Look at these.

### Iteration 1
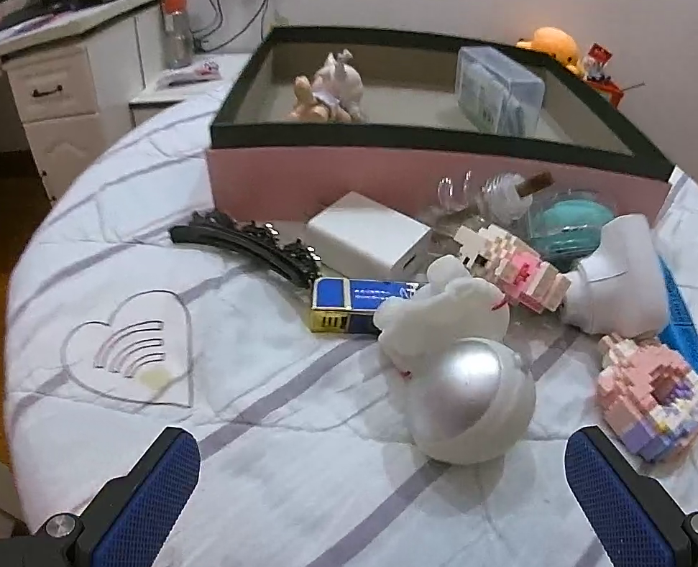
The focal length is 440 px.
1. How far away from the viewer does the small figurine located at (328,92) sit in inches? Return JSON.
{"value_in": 12.2}
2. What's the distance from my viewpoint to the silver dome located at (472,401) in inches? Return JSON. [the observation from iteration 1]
{"value_in": 5.1}
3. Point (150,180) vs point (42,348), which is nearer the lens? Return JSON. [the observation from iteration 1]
{"value": "point (42,348)"}

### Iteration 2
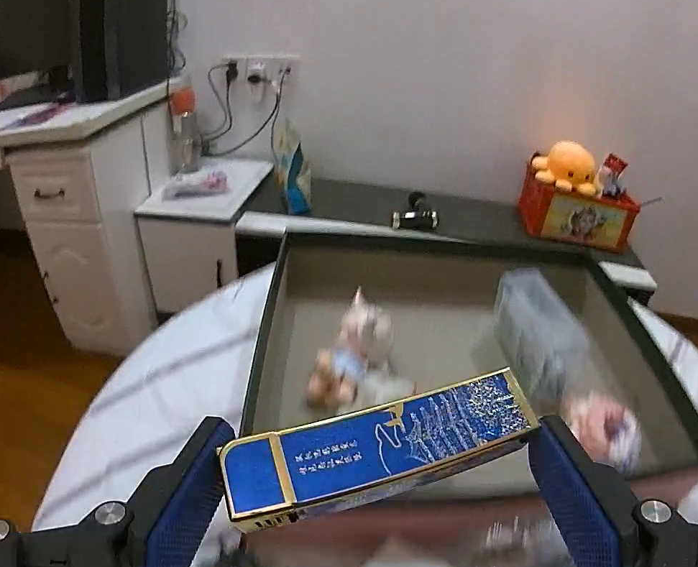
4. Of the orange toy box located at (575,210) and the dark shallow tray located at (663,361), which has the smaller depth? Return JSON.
{"value": "dark shallow tray"}
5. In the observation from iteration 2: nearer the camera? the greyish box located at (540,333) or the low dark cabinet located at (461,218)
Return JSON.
{"value": "greyish box"}

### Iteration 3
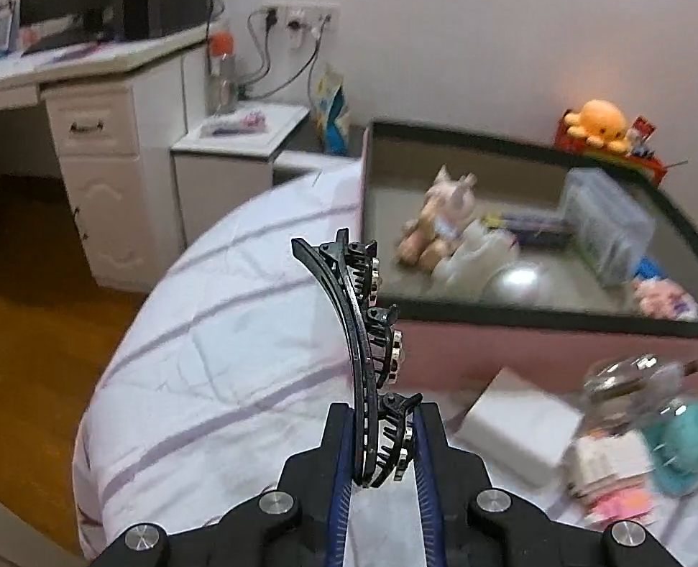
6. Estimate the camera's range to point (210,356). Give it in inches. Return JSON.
{"value_in": 8.8}
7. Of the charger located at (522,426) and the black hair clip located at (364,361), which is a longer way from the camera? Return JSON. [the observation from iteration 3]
{"value": "charger"}
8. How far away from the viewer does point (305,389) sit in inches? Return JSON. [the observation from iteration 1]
{"value_in": 6.6}

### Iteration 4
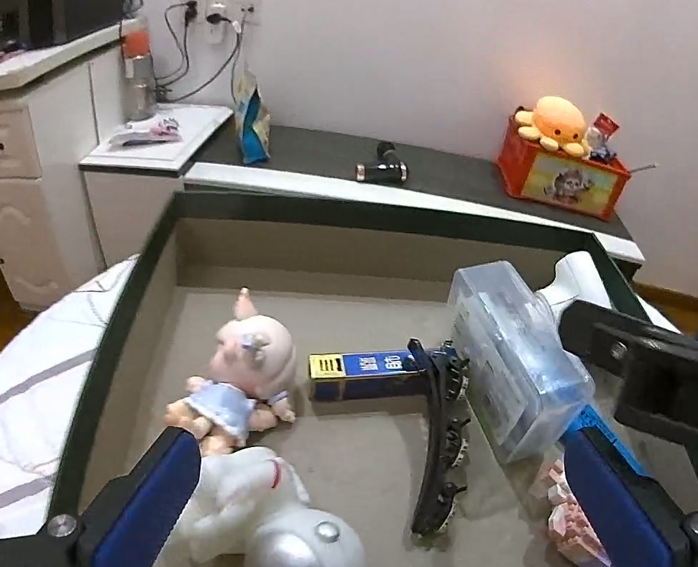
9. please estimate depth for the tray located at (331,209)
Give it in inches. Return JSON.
{"value_in": 10.2}
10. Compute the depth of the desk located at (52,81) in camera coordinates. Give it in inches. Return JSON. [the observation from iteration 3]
{"value_in": 34.1}
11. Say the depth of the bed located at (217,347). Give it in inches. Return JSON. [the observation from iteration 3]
{"value_in": 9.0}
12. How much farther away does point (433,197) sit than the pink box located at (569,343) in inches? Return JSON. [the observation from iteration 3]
{"value_in": 4.1}
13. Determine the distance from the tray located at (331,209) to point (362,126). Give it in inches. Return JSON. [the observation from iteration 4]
{"value_in": 41.2}
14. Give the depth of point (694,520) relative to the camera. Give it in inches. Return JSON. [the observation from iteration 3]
{"value_in": 6.1}
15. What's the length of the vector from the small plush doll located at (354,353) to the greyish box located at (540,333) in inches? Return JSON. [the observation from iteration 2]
{"value_in": 4.8}
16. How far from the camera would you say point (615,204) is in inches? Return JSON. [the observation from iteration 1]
{"value_in": 9.4}
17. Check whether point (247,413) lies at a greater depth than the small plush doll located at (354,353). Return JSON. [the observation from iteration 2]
{"value": false}
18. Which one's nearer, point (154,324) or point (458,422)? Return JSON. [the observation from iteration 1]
{"value": "point (458,422)"}
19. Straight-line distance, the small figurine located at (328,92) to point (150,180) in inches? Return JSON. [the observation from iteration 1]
{"value_in": 5.7}
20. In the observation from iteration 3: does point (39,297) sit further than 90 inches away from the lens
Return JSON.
{"value": false}
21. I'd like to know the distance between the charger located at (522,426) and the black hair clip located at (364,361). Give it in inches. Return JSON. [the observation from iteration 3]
{"value_in": 4.1}
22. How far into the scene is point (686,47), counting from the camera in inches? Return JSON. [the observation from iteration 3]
{"value_in": 37.6}
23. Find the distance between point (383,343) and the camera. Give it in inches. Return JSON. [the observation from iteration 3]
{"value_in": 5.3}
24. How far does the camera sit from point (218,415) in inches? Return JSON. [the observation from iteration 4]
{"value_in": 6.7}
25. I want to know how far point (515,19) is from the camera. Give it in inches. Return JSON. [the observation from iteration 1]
{"value_in": 44.9}
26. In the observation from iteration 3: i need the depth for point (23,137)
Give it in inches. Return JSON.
{"value_in": 63.8}
